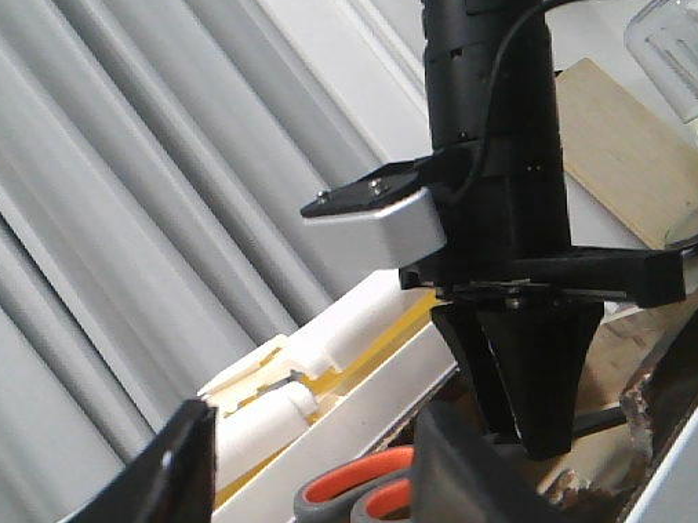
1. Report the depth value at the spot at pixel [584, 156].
About 128.8 cm
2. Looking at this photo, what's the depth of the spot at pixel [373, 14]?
About 116.3 cm
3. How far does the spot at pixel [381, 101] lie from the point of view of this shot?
About 113.5 cm
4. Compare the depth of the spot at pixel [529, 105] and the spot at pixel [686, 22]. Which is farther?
The spot at pixel [686, 22]
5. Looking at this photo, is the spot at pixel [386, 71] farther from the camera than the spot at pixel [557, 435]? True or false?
True
